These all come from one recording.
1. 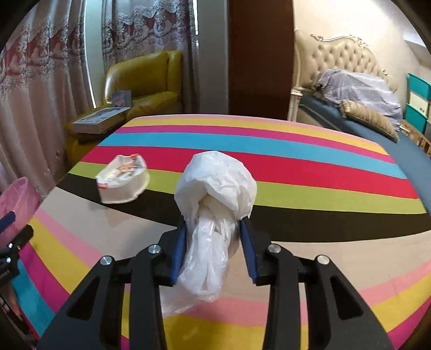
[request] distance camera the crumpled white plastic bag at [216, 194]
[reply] 9.8 centimeters
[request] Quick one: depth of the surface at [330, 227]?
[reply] 14.7 centimeters
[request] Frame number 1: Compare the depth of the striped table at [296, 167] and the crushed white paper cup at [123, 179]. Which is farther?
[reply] the striped table
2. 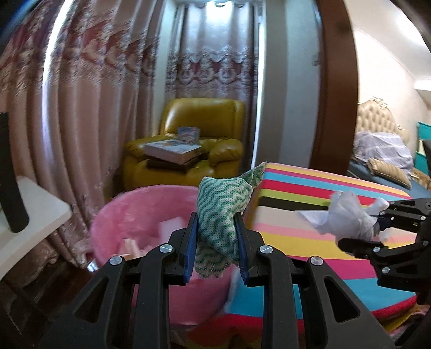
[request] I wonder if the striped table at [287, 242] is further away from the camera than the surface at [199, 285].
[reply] yes
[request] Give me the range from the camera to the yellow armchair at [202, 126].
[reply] 151.9 centimeters
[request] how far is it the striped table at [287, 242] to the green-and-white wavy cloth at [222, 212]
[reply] 19.8 centimeters
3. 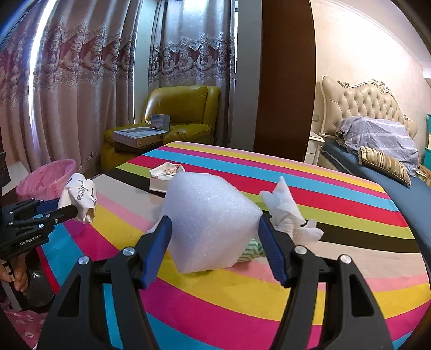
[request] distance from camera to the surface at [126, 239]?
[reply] 19.6 centimeters
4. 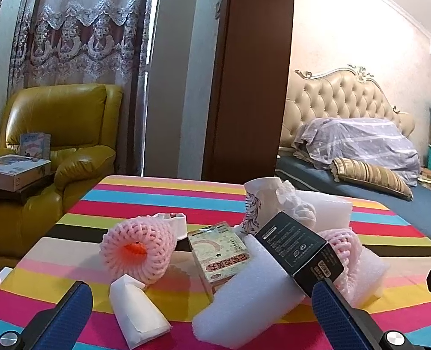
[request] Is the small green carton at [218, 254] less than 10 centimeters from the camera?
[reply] no
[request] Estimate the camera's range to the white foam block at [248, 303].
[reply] 18.9 centimeters
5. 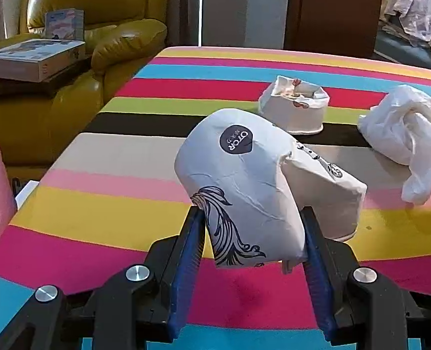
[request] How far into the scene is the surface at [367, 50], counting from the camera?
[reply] 76.5 centimeters
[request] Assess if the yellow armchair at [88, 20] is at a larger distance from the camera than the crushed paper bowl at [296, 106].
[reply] yes
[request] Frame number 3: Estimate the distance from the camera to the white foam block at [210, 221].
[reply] 9.8 centimeters
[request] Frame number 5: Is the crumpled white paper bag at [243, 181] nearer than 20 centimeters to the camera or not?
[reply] yes
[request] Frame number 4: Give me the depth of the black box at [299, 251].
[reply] 20.0 centimeters
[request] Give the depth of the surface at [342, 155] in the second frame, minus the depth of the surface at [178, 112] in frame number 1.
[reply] -57.5 centimeters
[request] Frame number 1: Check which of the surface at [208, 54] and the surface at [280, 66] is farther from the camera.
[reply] the surface at [208, 54]
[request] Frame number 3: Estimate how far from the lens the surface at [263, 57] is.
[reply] 57.8 centimeters
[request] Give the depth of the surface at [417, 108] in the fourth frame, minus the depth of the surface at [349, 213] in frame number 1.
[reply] 231.0 centimeters
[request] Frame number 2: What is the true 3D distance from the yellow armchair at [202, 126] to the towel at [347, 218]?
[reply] 151.7 centimeters
